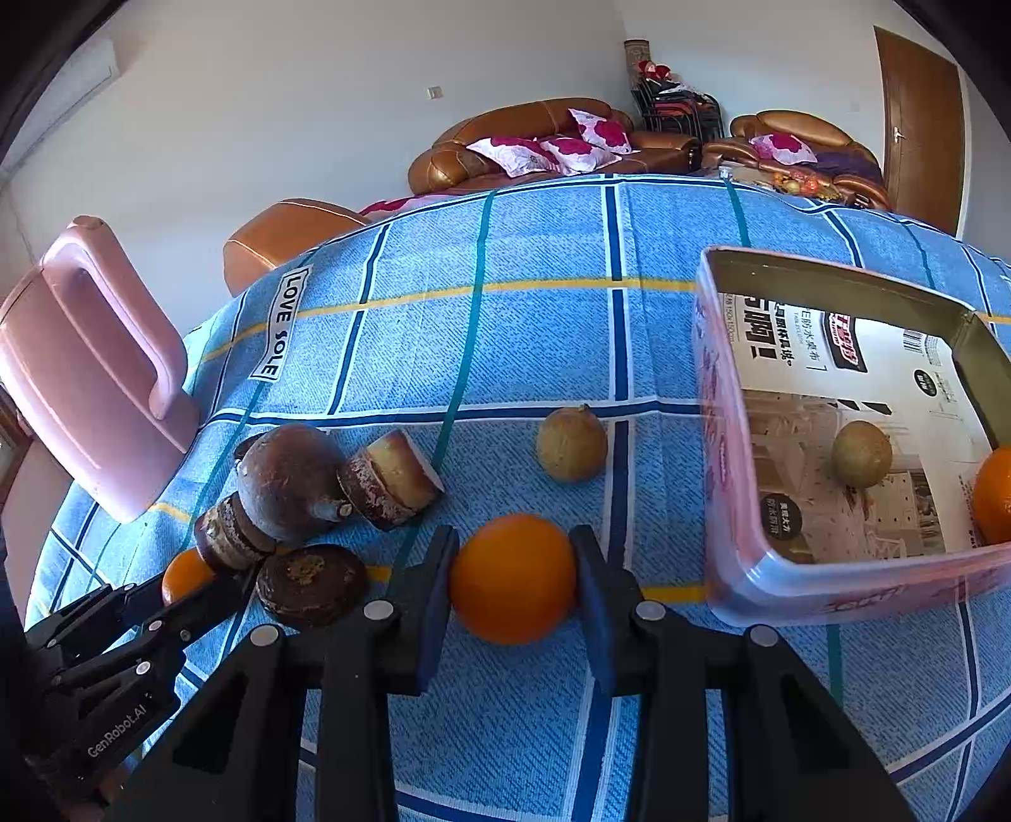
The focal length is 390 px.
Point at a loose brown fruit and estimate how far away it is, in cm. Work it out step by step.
Pixel: (572, 444)
Edges: (568, 407), (575, 483)
Span in the image = sqrt((575 - 568)^2 + (483 - 407)^2) = 76 px
True span ≈ 2.8 cm
Distance from the camera = focal length * true span / span in the image = 390 * 2.8 / 76 = 14.4 cm
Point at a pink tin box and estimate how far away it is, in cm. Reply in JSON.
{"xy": [726, 506], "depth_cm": 9.1}
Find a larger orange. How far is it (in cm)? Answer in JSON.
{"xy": [514, 578], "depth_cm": 9.4}
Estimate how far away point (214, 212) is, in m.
1.298
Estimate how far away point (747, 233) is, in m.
0.169
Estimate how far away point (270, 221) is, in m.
0.833
